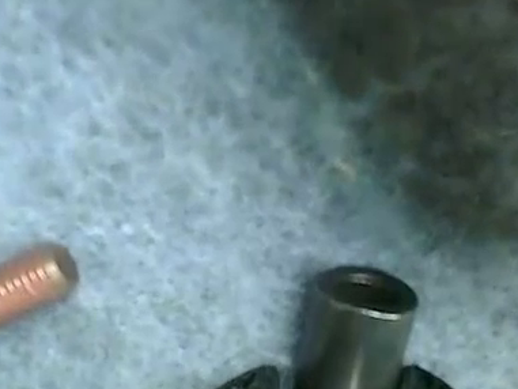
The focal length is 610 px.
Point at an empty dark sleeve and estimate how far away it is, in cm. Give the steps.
Pixel: (348, 371)
Edge pixels: (294, 357), (395, 382)
Span in pixels = √((395 − 294)² + (382 − 357)²) = 104 px
Actual span ≈ 1.9 cm
Distance = focal length × actual span ÷ span in pixels = 610 × 1.9 ÷ 104 = 11.1 cm
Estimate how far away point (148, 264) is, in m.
0.110
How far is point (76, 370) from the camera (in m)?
0.119
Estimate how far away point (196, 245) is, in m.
0.109
